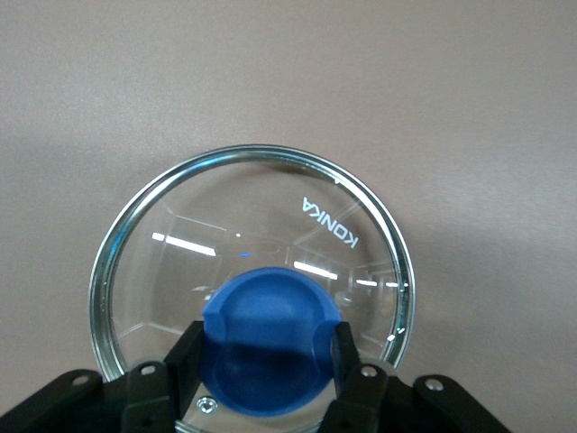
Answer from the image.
Along the camera's viewing axis, the surface at (4, 162) is 219mm out.
A straight line from the surface at (352, 352) to the surface at (4, 162) would be 238mm long.
Seen from the camera, the surface at (59, 320) lies at a depth of 229mm.
Along the camera's viewing axis, the surface at (418, 100) is 214mm out.
The distance from the camera to the surface at (193, 94) is 214mm.
The 3D distance between the surface at (59, 320) and the surface at (418, 100) comes to 271mm.
